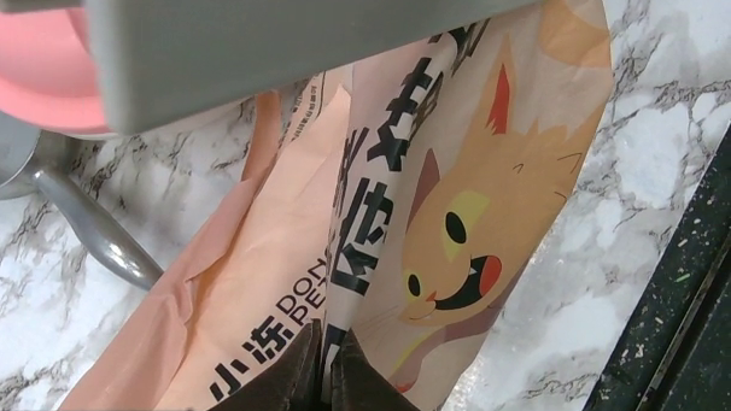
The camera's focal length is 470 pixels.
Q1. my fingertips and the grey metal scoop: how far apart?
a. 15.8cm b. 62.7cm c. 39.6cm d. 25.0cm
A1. d

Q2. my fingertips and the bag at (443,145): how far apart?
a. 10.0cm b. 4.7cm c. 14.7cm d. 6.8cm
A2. d

